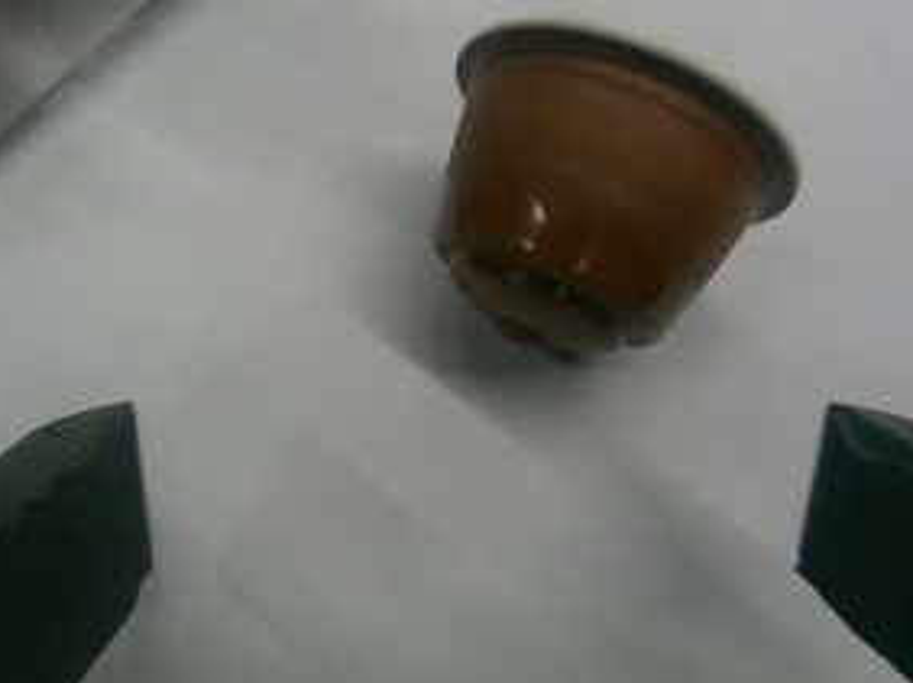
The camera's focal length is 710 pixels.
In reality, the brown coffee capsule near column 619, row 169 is 4.9 centimetres wide.
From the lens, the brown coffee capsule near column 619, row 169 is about 8.9 centimetres away.
